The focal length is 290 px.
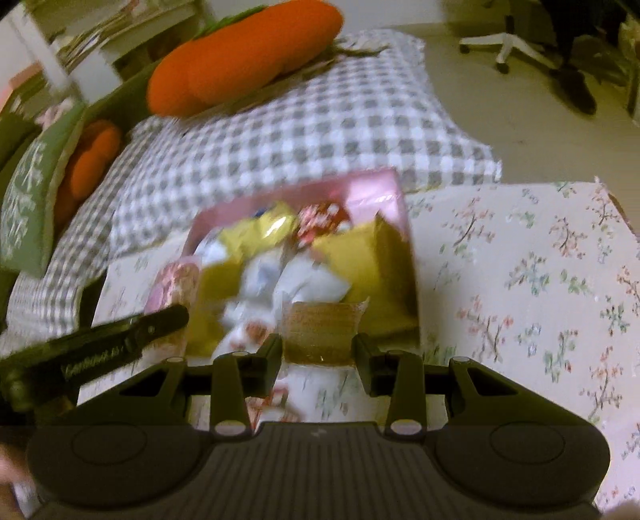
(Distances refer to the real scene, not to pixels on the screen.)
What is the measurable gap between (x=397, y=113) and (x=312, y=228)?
0.577ft

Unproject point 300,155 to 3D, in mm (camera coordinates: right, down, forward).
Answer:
(-20, -139, 334)

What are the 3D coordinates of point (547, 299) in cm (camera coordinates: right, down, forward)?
(21.4, 2.5, 21.5)

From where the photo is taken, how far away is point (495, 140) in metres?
0.78

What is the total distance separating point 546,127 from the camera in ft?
2.44

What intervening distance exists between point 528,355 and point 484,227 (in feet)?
0.46

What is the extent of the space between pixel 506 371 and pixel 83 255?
0.62m

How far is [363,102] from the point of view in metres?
0.33

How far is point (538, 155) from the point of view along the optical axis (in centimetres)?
70.0

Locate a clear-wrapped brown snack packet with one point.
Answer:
[320, 332]

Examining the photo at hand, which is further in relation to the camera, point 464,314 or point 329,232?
point 329,232

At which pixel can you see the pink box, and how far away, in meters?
[368, 192], 0.324 meters

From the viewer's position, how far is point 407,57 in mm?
440

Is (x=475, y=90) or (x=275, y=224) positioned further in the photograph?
(x=475, y=90)

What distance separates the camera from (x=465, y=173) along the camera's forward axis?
30.7cm

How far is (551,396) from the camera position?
0.568 ft

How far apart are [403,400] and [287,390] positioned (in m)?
0.21

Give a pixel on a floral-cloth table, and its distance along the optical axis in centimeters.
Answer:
(520, 280), 23.4 centimeters

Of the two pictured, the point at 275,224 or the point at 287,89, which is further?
the point at 287,89

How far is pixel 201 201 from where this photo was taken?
0.38 m
